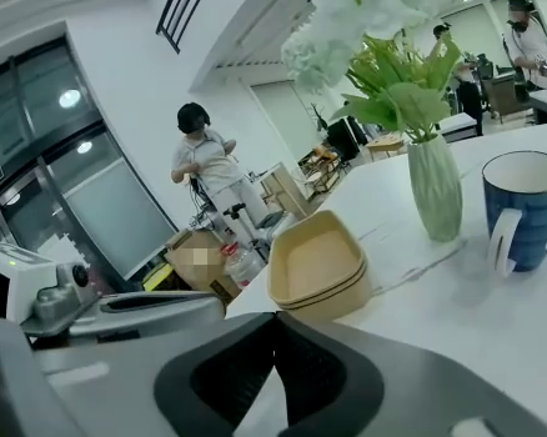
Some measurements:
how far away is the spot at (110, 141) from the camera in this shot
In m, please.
1.911 m
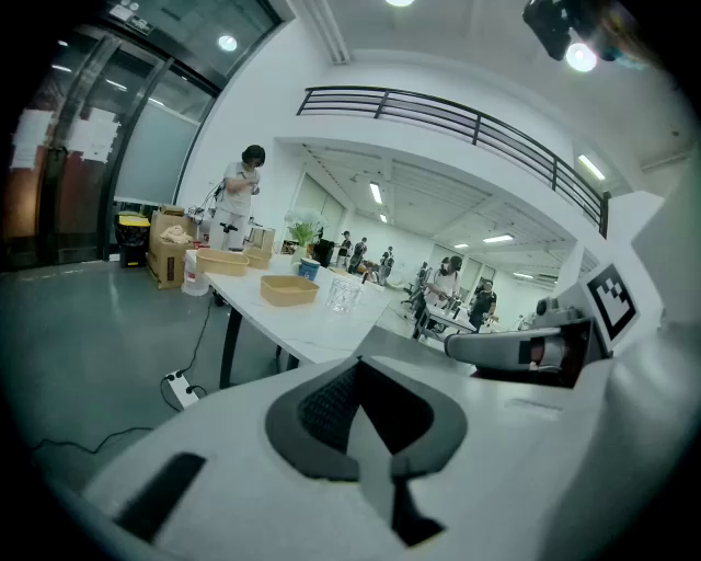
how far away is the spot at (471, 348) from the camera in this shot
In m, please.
0.117 m
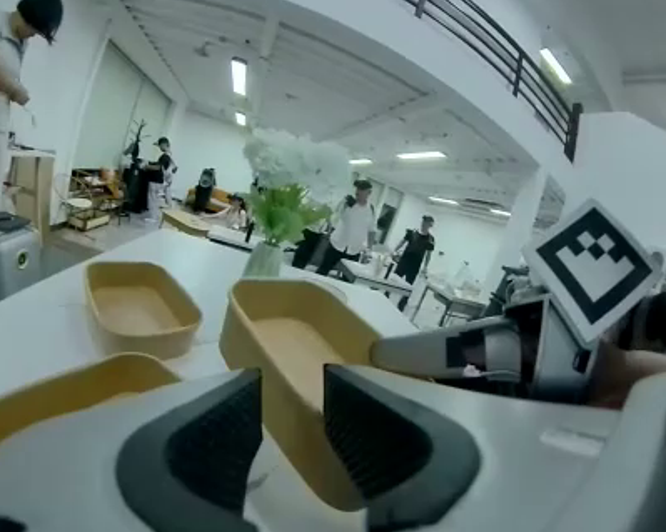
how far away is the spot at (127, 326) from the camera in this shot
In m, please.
0.234 m
